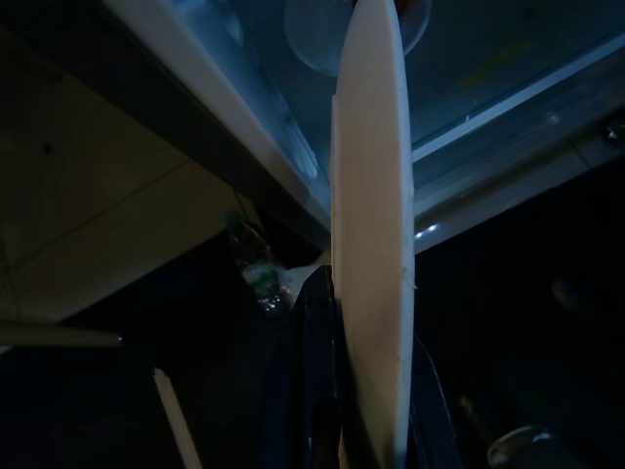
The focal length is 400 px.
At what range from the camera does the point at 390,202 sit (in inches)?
2.54

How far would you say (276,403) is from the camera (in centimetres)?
6.8

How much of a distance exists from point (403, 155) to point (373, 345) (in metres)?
0.03

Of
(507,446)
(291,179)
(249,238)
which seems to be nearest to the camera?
(291,179)

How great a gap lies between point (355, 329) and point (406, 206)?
27mm

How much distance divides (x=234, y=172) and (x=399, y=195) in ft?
0.59

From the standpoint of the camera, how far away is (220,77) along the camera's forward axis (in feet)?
0.55

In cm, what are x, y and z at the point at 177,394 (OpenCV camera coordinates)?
(-29.1, 33.3, 81.1)

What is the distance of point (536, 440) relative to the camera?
41.3 cm

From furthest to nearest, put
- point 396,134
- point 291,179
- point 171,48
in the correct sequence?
point 291,179
point 171,48
point 396,134

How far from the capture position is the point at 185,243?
86.7cm

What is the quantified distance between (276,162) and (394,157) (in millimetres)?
185

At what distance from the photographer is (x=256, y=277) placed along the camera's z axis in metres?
0.74

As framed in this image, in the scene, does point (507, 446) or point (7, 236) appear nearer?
point (507, 446)

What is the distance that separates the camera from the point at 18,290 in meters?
0.94

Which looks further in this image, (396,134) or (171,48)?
(171,48)

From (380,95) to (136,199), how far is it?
948mm

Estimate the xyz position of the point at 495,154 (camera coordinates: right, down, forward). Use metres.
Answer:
(0.288, -0.127, 0.642)

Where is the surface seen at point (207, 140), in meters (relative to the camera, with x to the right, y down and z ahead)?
(-0.052, -0.044, 0.188)

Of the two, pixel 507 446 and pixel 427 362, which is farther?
pixel 507 446

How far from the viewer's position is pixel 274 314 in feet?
2.57

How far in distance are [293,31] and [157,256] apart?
1.992ft

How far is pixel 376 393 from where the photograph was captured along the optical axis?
0.217ft
